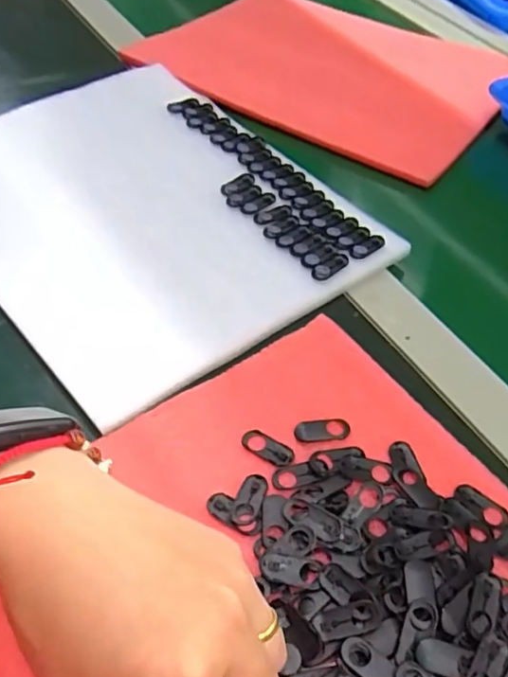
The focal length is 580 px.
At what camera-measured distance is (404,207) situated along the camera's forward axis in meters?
0.728

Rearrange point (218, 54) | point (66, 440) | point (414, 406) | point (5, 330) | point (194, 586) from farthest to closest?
1. point (218, 54)
2. point (5, 330)
3. point (414, 406)
4. point (66, 440)
5. point (194, 586)

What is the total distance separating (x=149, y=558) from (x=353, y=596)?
0.114 metres

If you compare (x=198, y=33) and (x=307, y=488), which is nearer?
(x=307, y=488)

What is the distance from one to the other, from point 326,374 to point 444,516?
11.3cm

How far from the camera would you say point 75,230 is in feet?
1.631

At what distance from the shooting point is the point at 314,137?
1.844 feet

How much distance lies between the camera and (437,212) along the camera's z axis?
0.717 metres

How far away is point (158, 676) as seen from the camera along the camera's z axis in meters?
0.168

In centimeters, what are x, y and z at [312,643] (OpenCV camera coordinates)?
(2.6, 13.6, 24.6)

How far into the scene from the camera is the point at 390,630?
0.249 metres

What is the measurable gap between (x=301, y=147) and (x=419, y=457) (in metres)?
0.361

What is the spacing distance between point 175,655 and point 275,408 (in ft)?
0.608

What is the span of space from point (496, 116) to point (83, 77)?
403 mm

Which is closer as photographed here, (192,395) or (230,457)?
(230,457)

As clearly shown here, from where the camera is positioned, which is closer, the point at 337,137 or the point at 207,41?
the point at 337,137

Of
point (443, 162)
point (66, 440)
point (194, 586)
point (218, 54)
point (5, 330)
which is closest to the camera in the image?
point (194, 586)

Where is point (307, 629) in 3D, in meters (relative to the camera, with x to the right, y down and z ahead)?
(0.024, 0.132, 0.250)

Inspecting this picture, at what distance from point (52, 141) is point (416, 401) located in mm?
391

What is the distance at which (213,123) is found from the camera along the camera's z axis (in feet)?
1.812

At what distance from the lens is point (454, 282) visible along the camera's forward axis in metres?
0.805

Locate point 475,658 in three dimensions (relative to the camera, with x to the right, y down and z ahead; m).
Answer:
(0.098, 0.142, 0.237)

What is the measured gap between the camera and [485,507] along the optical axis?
0.971 ft
